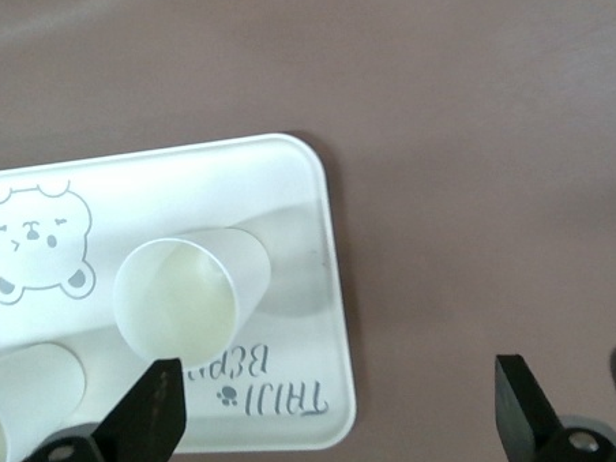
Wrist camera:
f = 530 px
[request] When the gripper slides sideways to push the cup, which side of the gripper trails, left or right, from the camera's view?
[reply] right
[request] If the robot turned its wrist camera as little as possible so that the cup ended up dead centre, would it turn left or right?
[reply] left
